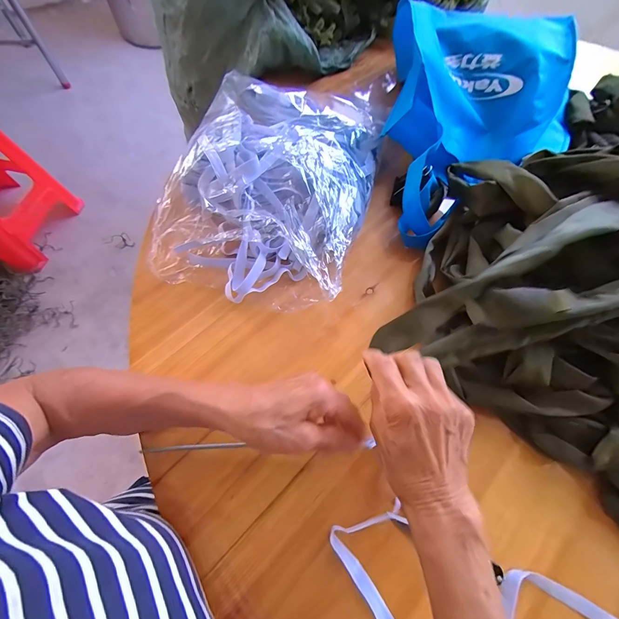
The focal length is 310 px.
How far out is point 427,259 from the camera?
1.223ft

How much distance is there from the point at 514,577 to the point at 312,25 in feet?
2.627

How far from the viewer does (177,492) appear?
11.44 inches

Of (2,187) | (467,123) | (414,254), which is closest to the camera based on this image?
(414,254)

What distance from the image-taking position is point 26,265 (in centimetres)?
120.4

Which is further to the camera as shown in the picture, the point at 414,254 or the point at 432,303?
the point at 414,254

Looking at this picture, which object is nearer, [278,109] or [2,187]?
[278,109]

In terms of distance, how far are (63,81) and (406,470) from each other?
2.474m

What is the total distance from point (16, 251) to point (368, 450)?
1492 mm

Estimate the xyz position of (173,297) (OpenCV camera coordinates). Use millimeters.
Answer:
(-164, -15, 370)

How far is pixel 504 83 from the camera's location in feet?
1.509

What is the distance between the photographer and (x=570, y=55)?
44.1 cm

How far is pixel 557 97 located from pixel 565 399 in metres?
0.417

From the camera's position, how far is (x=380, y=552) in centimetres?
27.7

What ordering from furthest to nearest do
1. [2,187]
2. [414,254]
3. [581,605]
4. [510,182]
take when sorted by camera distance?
[2,187], [414,254], [510,182], [581,605]

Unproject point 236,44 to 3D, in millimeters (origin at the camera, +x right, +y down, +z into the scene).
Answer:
(-131, -475, 548)

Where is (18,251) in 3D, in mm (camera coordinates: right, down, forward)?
(-1102, -220, 1160)

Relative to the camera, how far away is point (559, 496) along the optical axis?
30.1cm

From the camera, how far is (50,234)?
126.7cm

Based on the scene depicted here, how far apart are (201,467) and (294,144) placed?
0.368m

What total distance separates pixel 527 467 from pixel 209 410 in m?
0.318

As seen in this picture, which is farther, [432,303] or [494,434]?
[494,434]

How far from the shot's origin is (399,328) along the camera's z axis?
283 millimetres
